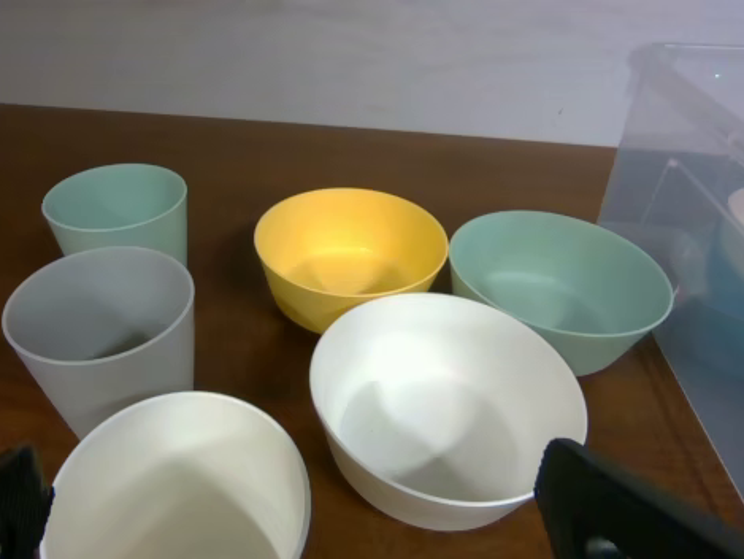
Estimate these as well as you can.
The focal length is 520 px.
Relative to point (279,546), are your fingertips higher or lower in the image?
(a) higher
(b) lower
a
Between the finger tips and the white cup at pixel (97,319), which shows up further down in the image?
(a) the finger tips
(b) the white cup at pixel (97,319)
a
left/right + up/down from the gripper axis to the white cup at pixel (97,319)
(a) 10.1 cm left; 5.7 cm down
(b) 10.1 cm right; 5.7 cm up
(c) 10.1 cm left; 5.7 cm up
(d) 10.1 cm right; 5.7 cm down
a
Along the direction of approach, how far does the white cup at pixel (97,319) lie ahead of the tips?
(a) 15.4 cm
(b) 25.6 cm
a
